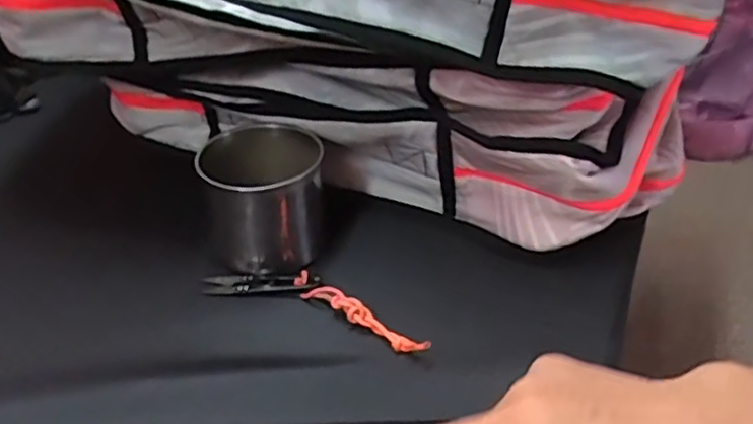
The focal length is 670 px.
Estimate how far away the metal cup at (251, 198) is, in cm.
56.9
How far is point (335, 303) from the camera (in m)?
0.509
